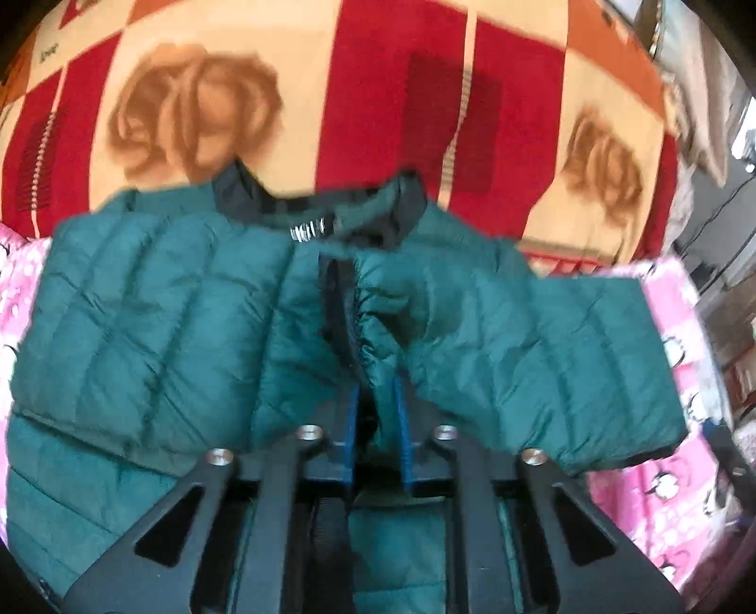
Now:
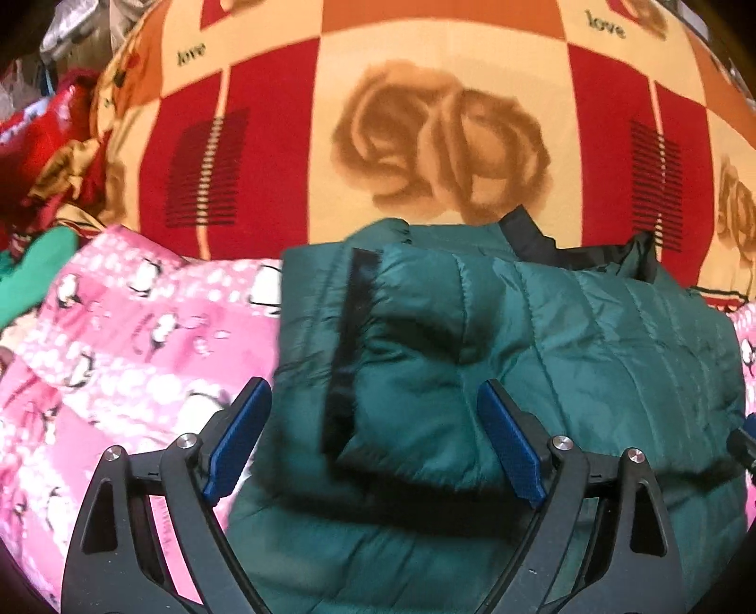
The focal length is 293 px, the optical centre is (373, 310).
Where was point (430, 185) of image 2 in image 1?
[165, 153]
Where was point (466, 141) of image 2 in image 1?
[198, 105]
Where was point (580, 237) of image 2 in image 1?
[313, 181]
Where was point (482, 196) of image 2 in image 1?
[207, 154]
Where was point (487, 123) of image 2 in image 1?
[222, 83]
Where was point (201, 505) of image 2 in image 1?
on the gripper
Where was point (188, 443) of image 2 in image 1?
on the gripper
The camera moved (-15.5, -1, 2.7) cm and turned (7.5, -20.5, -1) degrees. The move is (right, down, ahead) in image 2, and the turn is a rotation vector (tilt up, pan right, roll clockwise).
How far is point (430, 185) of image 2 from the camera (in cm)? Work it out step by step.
Match in image 1: (165, 153)
Lens distortion: too large to triangulate
Depth by eye ≈ 22.9 cm
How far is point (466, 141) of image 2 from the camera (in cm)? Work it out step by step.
Match in image 1: (198, 105)
Lens distortion: too large to triangulate
Depth by eye ≈ 21.1 cm
